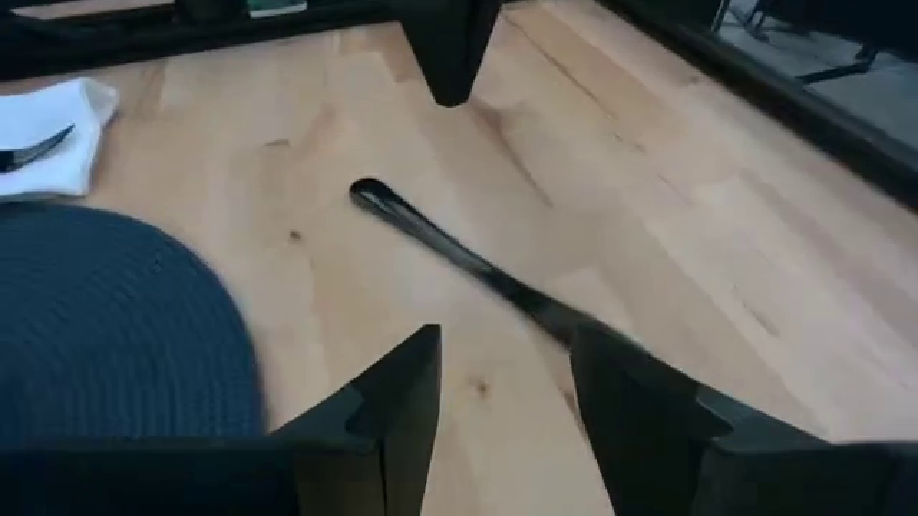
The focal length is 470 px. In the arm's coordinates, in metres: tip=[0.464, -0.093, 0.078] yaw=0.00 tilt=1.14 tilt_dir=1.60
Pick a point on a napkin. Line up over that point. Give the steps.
Napkin: at (78, 102)
Going straight down, the gripper lands at: (501, 470)
Gap right in the image ≈ -0.273 m
Gap up in the image ≈ 0.228 m
Image right, in the arm's axes = (cos(yaw), sin(yaw)) = (cos(0.00), sin(0.00)) = (1.000, 0.000)
Image up, in the arm's axes = (-sin(yaw), cos(yaw)) = (0.000, 1.000)
Move = gap right * image right + gap up * image up = -0.273 * (1.000, 0.000) + 0.228 * (0.000, 1.000) = (-0.273, 0.228) m
New position = tip + move = (0.464, -0.093) + (-0.273, 0.228) = (0.191, 0.135) m
Length of the move = sqrt((-0.273)^2 + 0.228^2) = 0.356 m
Lined up already (within 0.02 m)? 0.356 >= 0.02, so no
